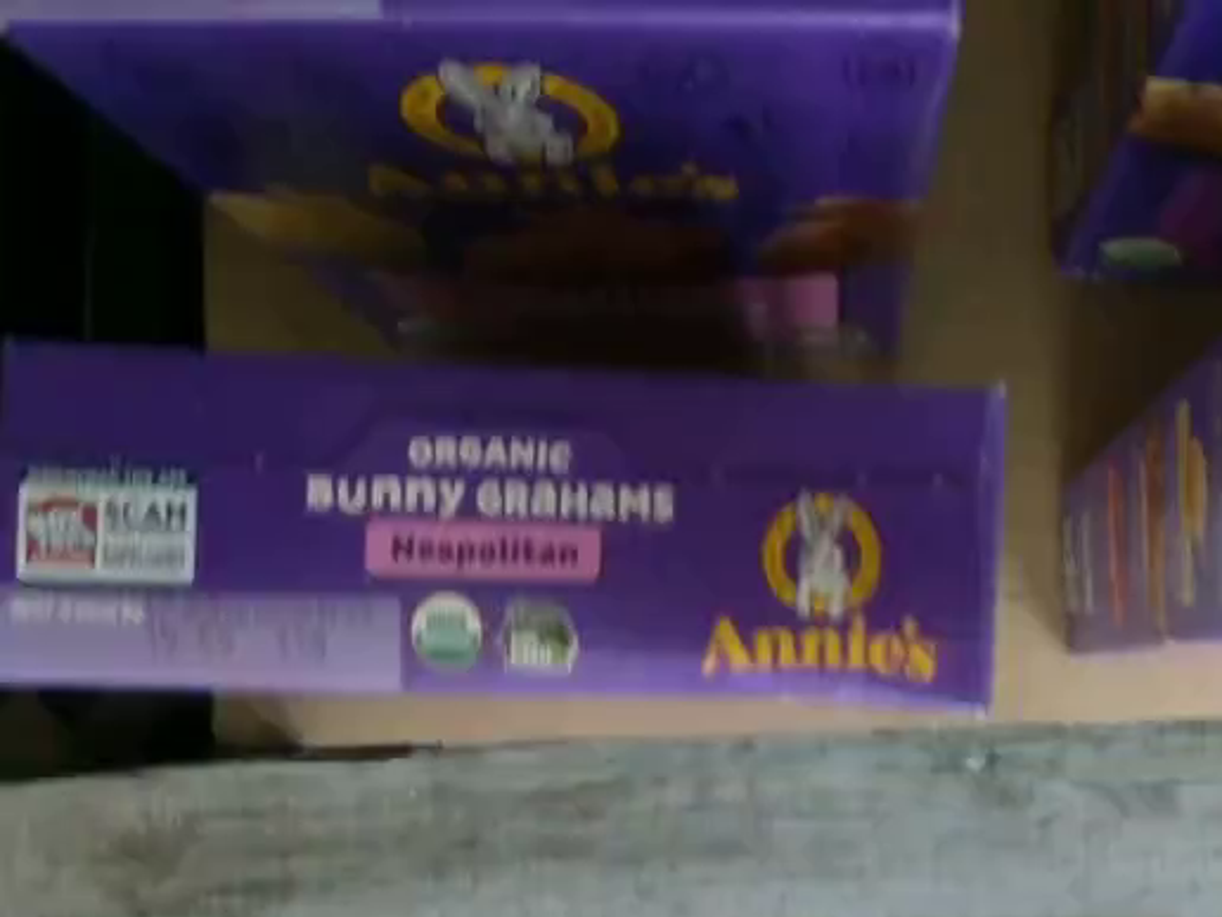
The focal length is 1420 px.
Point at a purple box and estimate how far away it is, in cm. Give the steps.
Location: (444, 531)
Opposite edges: (492, 693), (504, 383)
Apparent size = √((504 - 492)² + (693 - 383)²) = 310 px
Physical size ≈ 4.2 cm
Depth = focal length × physical size / apparent size = 1420 × 4.2 / 310 = 19.2 cm
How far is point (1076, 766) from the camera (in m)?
0.452
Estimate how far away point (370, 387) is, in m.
0.193
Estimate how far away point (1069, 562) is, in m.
0.379
